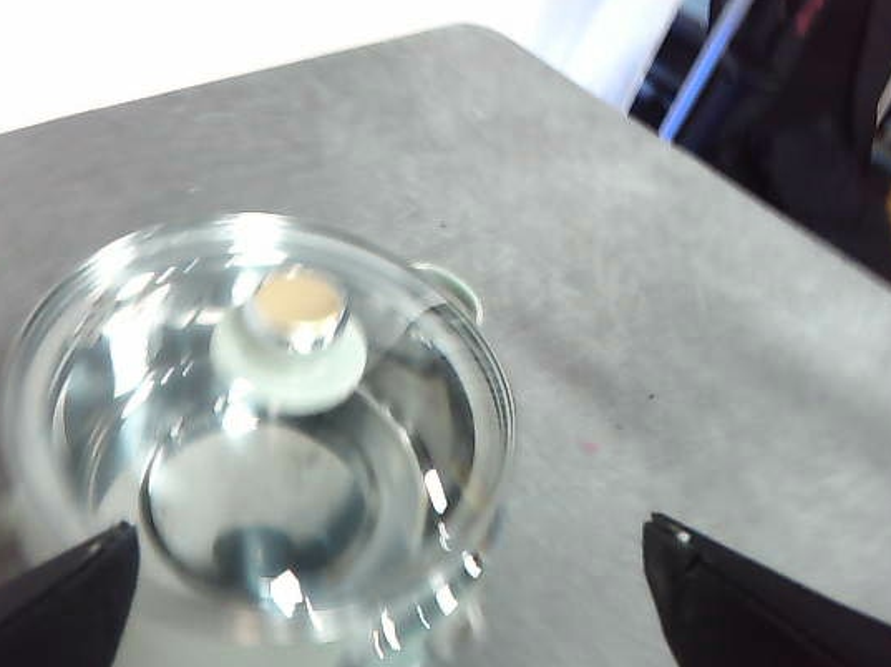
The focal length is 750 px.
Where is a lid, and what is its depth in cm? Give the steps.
Position in the image: (244, 385)
Opposite edges: (9, 356), (502, 474)
Span in the image = sqrt((502 - 9)**2 + (474 - 356)**2) = 507 px
Real span ~ 23.9 cm
Distance = focal length * real span / span in the image = 750 * 23.9 / 507 = 35.4 cm
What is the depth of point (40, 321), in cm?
36.4
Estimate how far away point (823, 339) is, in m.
0.716
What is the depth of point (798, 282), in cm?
76.7
